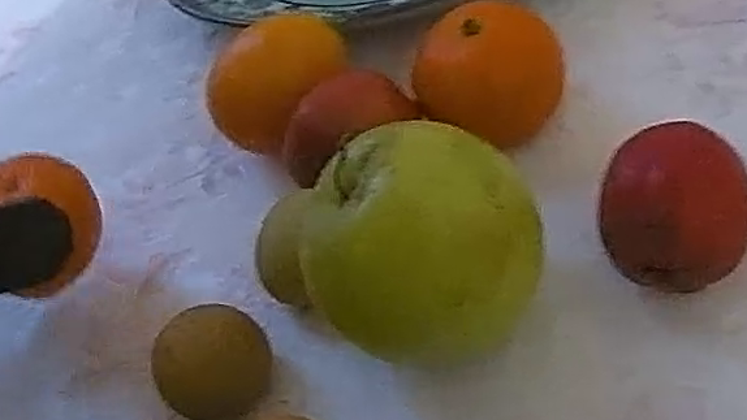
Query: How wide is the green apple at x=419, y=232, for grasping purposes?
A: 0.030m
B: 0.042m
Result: B: 0.042m
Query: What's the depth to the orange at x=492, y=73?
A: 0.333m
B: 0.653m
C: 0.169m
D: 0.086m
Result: C: 0.169m
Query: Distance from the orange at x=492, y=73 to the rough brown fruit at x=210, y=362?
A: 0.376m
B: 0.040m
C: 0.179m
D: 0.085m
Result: D: 0.085m
